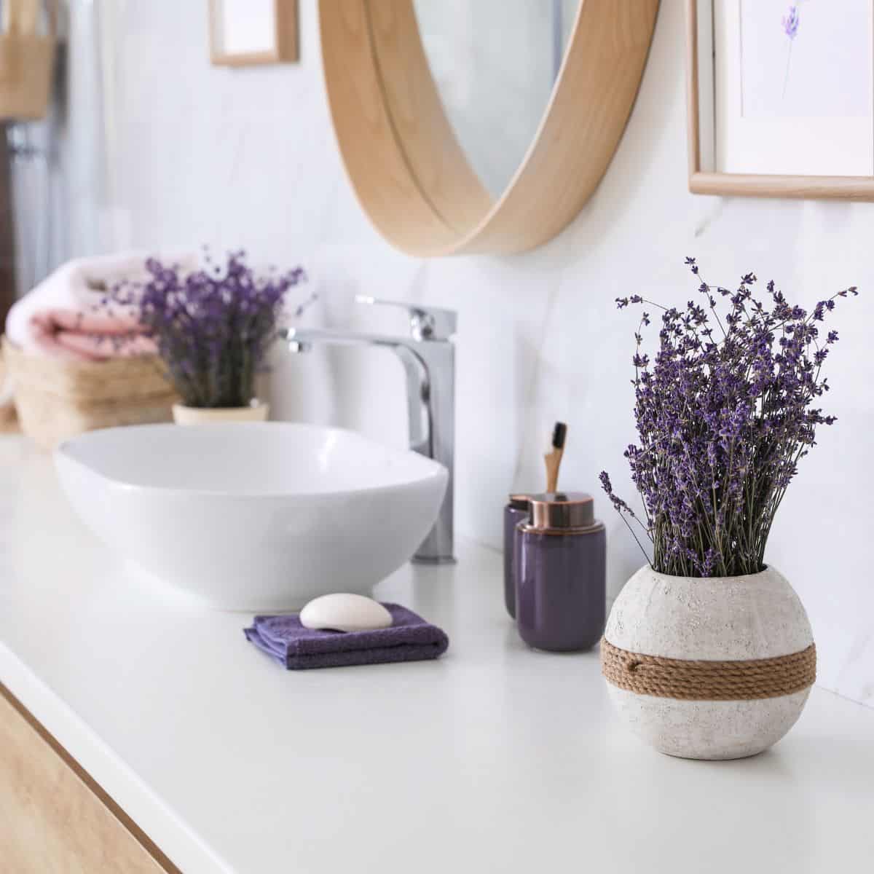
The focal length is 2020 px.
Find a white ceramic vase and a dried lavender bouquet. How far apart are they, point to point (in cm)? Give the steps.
White ceramic vase: pixel (709, 639), depth ≈ 145.9 cm
Dried lavender bouquet: pixel (721, 423), depth ≈ 145.1 cm
Gap across the image ≈ 15.6 cm
Depth gap = 145.9 - 145.1 = 0.8 cm
Total distance = sqrt(gap across the image^2 + depth gap^2) = sqrt(15.6^2 + 0.8^2) = 15.6 cm
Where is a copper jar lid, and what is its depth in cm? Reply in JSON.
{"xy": [562, 513], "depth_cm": 172.1}
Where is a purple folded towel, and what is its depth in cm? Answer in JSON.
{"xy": [348, 642], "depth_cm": 170.9}
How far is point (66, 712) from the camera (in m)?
1.603
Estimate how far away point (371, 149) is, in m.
2.146
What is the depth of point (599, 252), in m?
1.881
